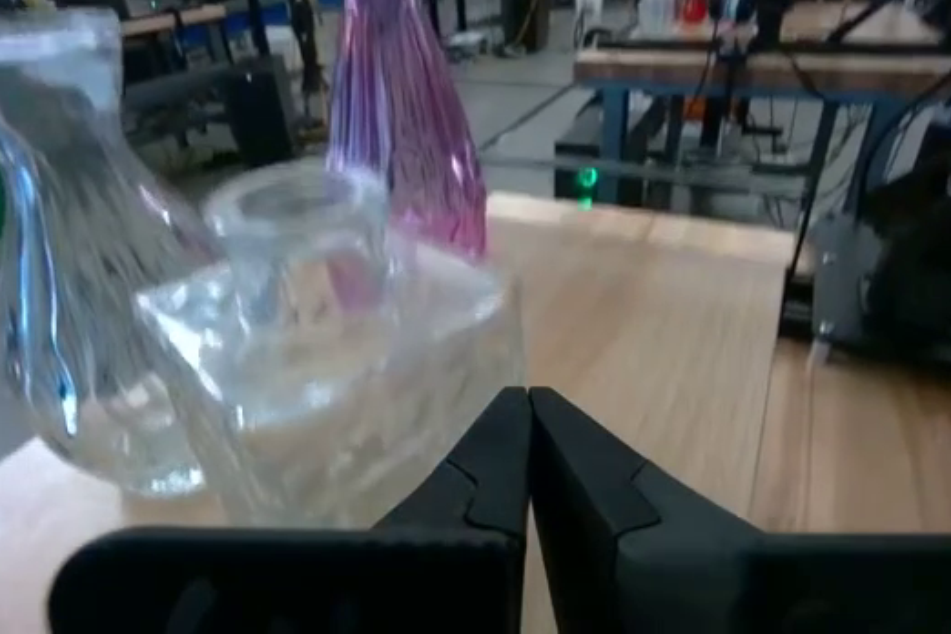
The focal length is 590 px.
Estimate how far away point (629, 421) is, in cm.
17.0
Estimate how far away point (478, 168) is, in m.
0.26
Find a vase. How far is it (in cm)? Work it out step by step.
Position in the image: (104, 235)
Opposite edges: (10, 19), (176, 493)
Size in the image = √((176 − 10)² + (493 − 19)²) = 502 px
Actual size ≈ 11.3 cm
Distance from the camera = focal length × actual size ÷ size in the image = 590 × 11.3 ÷ 502 = 13.3 cm
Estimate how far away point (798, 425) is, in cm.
36.3
